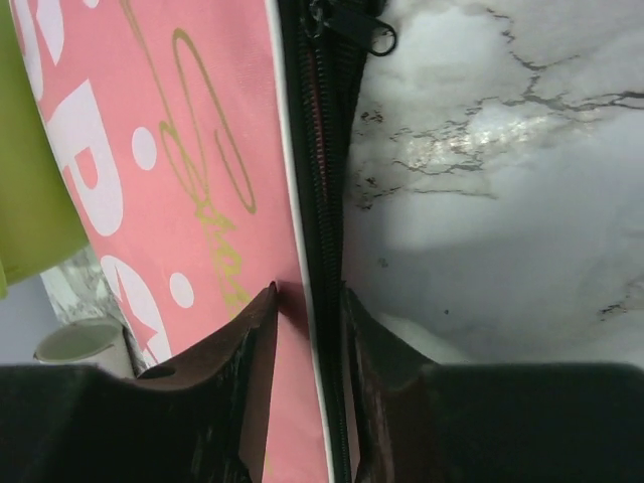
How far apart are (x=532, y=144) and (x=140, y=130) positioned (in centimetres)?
15.7

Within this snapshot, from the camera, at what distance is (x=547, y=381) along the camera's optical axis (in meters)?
0.033

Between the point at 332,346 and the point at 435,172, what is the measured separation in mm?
70

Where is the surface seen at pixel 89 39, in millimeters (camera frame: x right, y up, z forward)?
(-108, 93, 178)

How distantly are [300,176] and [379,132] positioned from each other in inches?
1.14

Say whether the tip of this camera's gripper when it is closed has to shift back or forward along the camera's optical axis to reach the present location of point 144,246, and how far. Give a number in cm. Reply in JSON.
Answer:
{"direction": "forward", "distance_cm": 5.7}

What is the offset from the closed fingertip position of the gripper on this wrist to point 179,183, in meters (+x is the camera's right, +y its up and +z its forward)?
(-0.056, 0.045, 0.019)

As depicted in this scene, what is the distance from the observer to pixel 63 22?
0.613 feet

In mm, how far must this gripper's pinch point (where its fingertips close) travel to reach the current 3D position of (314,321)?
15

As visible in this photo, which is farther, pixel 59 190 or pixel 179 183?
pixel 59 190

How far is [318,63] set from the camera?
0.368 feet

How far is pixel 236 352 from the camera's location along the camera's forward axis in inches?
3.37

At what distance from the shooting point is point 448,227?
0.391 ft

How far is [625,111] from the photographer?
8.4 cm

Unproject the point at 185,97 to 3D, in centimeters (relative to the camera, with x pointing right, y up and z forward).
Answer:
(-5.2, 5.5, 14.8)

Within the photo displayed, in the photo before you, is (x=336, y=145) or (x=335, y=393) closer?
(x=336, y=145)

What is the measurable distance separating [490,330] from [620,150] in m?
0.060

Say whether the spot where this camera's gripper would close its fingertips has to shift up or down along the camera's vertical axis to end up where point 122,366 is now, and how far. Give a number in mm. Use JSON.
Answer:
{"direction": "down", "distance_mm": 94}

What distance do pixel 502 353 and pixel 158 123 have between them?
15.6 centimetres

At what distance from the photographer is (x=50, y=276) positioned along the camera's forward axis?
498 mm

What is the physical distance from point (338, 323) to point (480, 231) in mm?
58

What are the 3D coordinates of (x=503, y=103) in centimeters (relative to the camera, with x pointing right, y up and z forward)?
(4.5, 3.5, 9.9)

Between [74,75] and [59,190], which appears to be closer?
[74,75]

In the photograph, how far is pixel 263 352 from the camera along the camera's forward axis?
10.7 cm

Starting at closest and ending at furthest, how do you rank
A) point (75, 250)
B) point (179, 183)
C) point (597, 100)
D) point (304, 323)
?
1. point (597, 100)
2. point (304, 323)
3. point (179, 183)
4. point (75, 250)

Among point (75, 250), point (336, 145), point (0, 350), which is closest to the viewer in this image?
point (336, 145)

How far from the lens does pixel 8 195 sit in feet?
0.826
